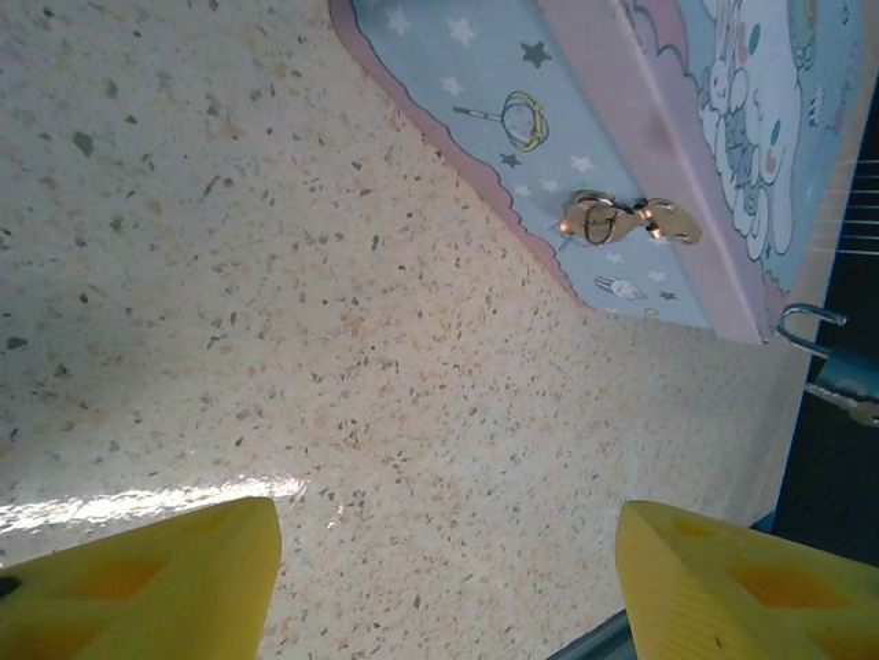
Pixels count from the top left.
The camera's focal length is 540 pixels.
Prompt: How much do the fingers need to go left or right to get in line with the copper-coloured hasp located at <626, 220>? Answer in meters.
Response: right by 0.050 meters

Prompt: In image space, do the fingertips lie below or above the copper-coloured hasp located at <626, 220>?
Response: below

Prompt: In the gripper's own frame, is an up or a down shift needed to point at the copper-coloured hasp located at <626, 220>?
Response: up

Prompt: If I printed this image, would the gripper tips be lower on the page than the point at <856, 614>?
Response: no

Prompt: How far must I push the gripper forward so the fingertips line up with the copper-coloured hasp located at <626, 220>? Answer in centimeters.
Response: 8.2 centimeters

